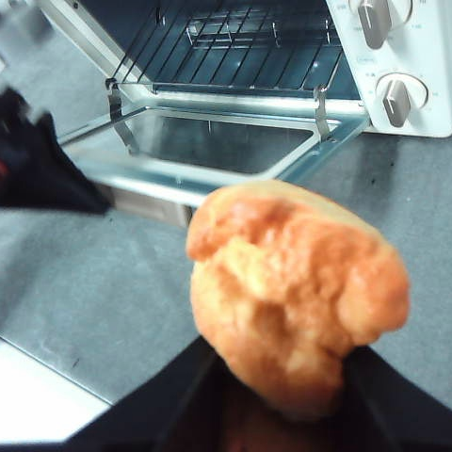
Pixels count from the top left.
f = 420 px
the rack seen at [240, 51] depth:
49.5 cm
the door seen at [201, 155] depth:
47.6 cm
the bread seen at [296, 292] depth:
8.6 cm
